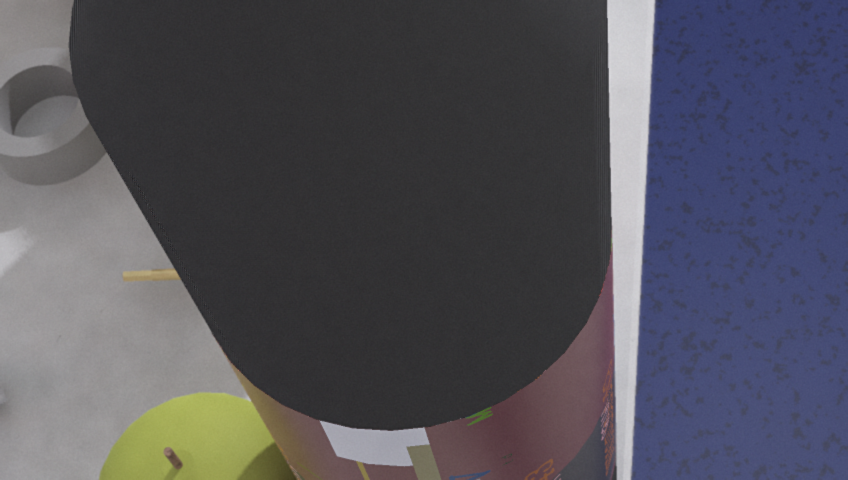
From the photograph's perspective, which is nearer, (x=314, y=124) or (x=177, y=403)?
(x=314, y=124)

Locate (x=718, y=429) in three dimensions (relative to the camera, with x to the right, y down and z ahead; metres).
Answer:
(0.255, 0.164, 1.200)

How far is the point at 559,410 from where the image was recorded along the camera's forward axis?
0.956 feet

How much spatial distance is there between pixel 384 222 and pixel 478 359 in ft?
0.18

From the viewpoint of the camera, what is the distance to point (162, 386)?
0.45 m

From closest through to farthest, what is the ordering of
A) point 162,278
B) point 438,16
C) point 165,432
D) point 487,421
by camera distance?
point 438,16 → point 487,421 → point 165,432 → point 162,278

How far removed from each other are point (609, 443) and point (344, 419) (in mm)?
108

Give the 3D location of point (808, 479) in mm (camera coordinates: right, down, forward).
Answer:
(324, 202, 1168)

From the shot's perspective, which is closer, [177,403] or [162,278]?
[177,403]

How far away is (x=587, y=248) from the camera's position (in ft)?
0.83

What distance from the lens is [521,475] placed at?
0.999ft

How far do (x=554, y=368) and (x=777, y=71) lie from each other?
1170mm

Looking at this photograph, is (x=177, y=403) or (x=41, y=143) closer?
(x=177, y=403)

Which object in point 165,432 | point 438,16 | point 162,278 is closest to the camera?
point 438,16

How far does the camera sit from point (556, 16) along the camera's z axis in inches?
8.04

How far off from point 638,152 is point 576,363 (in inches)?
8.12

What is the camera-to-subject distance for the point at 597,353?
295 mm

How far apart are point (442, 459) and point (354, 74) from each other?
0.380 feet

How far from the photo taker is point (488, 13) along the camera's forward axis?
0.638ft

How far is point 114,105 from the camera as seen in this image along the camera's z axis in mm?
208

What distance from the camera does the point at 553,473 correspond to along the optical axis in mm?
316

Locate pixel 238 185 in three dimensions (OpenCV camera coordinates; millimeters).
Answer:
(-27, -8, 201)

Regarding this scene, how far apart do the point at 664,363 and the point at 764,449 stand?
115 millimetres
